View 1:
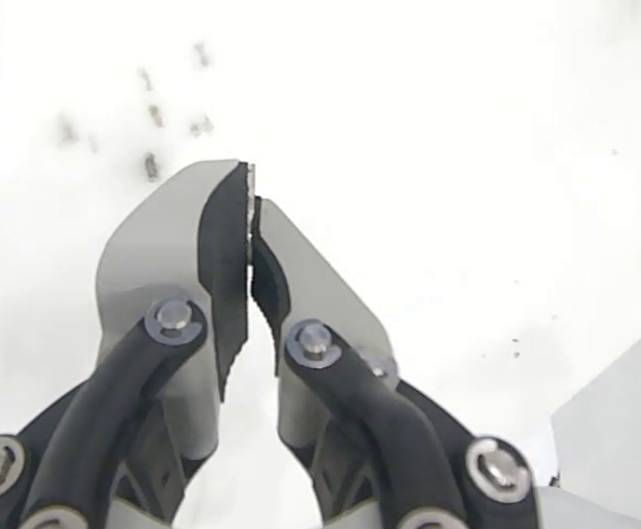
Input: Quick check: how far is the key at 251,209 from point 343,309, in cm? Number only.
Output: 4
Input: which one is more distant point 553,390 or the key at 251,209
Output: point 553,390
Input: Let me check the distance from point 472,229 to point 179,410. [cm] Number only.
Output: 22
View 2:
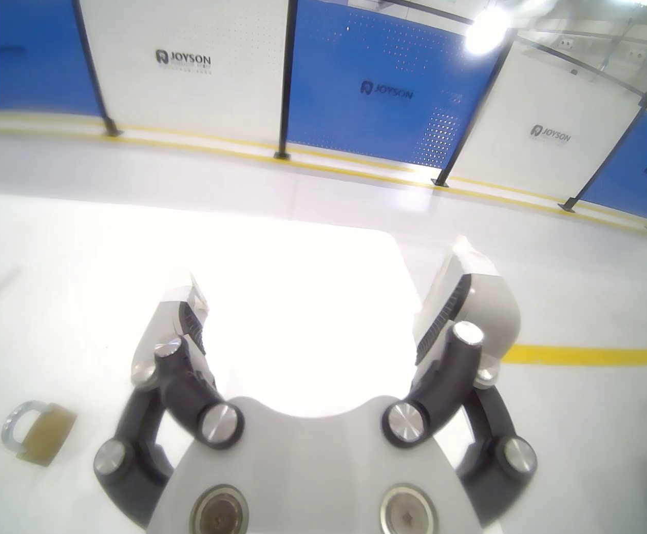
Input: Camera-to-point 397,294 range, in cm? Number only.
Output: 37
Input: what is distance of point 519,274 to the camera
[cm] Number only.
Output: 153
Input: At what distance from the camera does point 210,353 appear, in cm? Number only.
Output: 27
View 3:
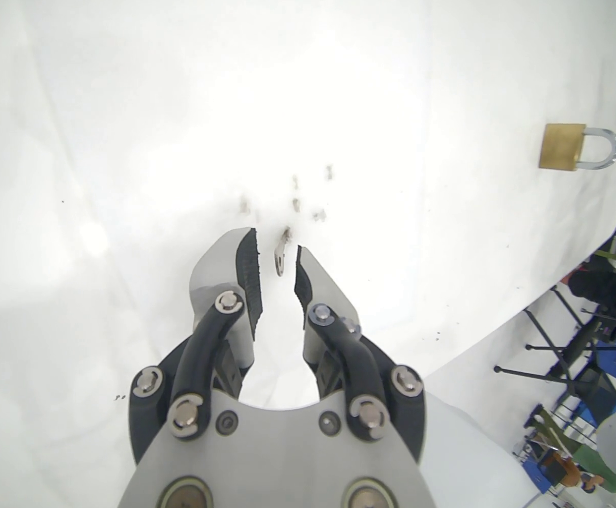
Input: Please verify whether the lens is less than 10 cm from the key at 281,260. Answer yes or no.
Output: no
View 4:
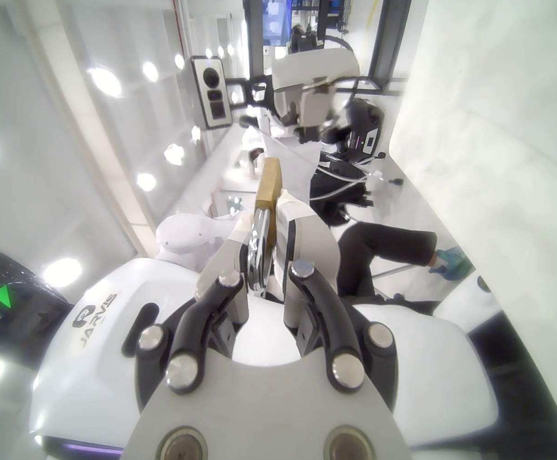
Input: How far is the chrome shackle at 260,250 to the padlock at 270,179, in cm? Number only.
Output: 4
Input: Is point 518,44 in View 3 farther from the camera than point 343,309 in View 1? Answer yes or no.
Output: yes
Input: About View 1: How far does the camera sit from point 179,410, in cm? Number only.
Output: 9
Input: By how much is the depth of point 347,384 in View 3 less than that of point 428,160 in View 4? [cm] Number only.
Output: 29
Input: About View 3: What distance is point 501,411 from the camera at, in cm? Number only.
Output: 276
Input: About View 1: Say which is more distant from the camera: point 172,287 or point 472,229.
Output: point 472,229
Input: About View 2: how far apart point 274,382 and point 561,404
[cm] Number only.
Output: 137
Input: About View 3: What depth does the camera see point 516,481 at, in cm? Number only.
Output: 28
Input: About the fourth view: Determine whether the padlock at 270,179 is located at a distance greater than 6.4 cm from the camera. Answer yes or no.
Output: yes
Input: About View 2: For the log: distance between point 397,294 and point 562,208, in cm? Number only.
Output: 309
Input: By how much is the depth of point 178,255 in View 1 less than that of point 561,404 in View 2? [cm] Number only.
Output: 89
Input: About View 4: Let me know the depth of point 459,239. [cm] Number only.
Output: 28
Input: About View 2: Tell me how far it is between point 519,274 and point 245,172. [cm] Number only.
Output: 202
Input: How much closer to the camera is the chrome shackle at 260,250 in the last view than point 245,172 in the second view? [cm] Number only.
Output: 174
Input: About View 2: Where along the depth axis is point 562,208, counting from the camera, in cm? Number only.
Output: 235
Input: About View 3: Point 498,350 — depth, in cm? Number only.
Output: 203
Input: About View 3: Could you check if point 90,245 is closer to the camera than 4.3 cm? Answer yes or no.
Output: no
